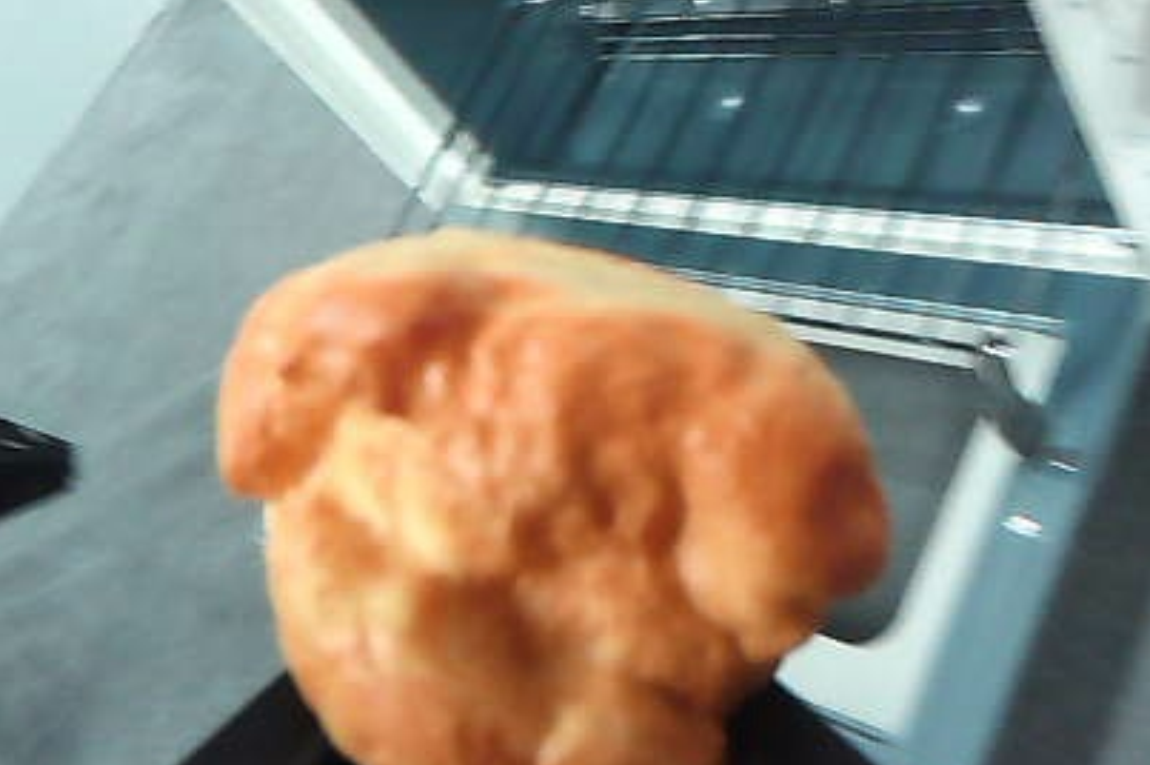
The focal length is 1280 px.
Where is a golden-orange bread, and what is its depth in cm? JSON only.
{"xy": [566, 483], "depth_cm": 8.2}
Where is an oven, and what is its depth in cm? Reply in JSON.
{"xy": [980, 69], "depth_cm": 44.2}
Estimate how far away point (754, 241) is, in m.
0.45
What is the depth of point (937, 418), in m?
0.41
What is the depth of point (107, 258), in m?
0.78
